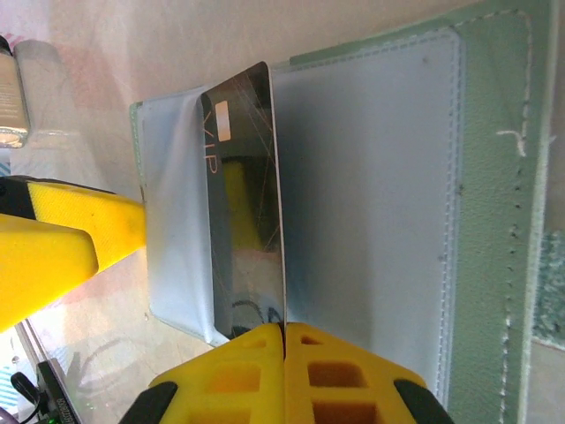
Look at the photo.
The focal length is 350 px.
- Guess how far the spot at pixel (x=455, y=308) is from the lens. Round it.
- It's 7 centimetres away.
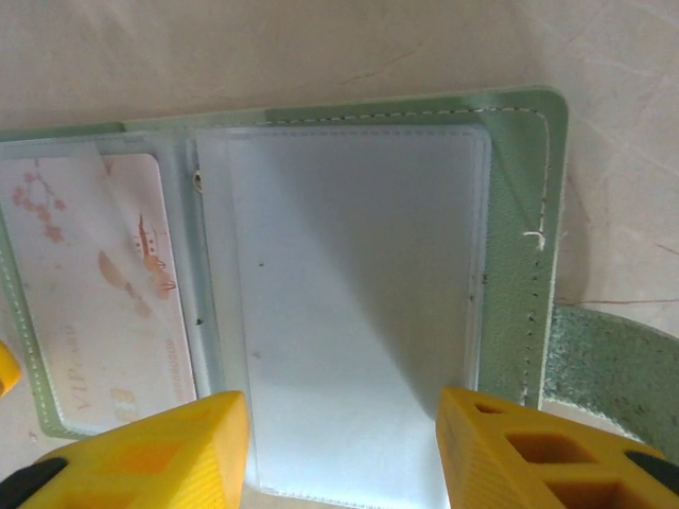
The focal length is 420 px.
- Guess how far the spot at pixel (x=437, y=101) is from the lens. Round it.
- It's 8 centimetres away.
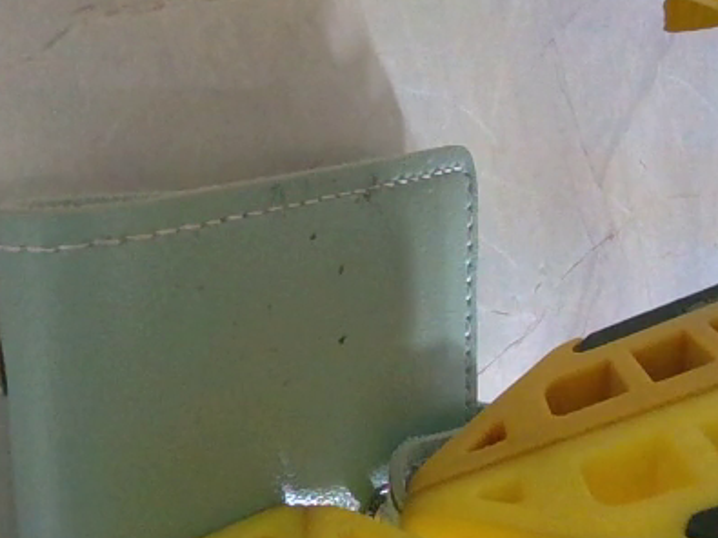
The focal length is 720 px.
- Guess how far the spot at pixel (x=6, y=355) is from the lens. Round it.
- It's 7 centimetres away.
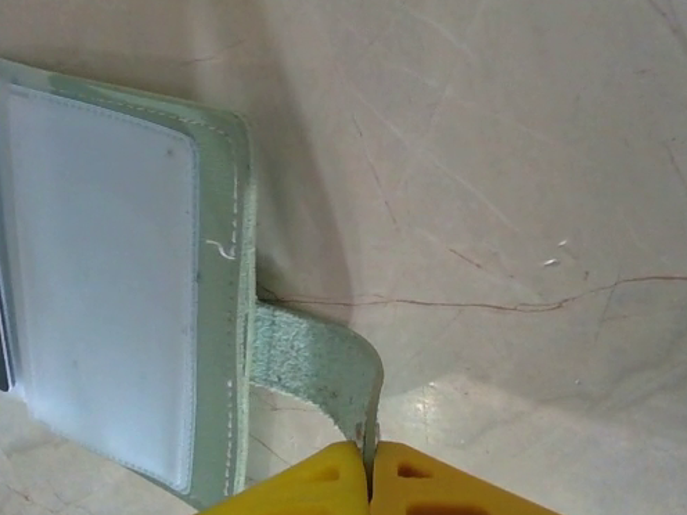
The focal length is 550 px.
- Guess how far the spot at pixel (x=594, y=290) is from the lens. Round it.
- It's 9 centimetres away.
